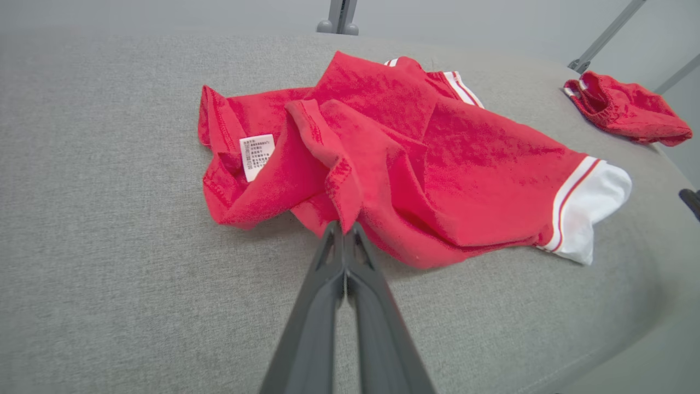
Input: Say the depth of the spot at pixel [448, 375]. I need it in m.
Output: approx. 0.187 meters
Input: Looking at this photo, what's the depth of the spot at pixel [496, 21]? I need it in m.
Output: approx. 0.774 meters
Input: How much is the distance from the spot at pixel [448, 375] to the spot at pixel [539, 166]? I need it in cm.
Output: approx. 21.5 centimeters
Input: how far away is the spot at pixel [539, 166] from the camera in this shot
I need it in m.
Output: approx. 0.271 meters
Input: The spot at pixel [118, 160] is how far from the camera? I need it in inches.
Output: approx. 8.3 inches
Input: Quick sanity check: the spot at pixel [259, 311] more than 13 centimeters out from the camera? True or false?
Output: true
